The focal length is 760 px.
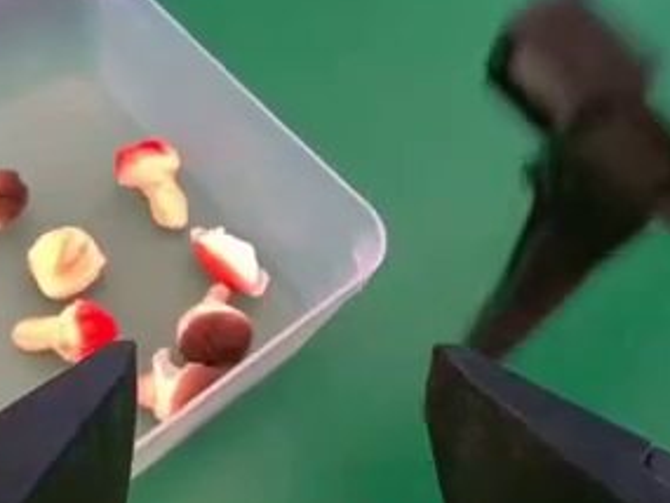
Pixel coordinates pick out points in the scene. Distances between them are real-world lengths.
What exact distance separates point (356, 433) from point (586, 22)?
159mm

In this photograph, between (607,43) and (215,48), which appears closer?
(607,43)

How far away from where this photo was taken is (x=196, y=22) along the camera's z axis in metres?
0.376

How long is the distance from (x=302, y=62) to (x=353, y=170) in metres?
0.068

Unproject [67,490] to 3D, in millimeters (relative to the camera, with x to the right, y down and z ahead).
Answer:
(-27, 24, 74)

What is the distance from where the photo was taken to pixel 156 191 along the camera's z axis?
29.7 centimetres

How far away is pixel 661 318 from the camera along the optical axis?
1.163 ft

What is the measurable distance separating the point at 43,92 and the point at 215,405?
15.9 centimetres

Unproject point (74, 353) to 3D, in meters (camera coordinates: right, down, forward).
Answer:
(-0.091, 0.036, 0.254)

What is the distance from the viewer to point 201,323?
0.266 metres

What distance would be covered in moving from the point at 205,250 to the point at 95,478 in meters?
0.209

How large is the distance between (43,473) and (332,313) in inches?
9.20

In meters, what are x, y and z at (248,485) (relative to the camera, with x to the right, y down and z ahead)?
(-0.031, 0.081, 0.263)

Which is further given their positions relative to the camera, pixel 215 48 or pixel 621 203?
pixel 215 48

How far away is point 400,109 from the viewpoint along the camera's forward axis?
38.0 cm

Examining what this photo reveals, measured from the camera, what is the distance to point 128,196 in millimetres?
308

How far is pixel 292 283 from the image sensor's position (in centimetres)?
31.0

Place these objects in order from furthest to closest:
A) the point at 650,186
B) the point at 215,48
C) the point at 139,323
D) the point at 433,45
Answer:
1. the point at 433,45
2. the point at 215,48
3. the point at 139,323
4. the point at 650,186

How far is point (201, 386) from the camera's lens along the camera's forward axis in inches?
10.23

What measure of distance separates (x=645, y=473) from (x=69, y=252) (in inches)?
9.21

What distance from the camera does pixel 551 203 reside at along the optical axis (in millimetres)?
205

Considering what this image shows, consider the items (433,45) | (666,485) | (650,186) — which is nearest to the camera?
(666,485)
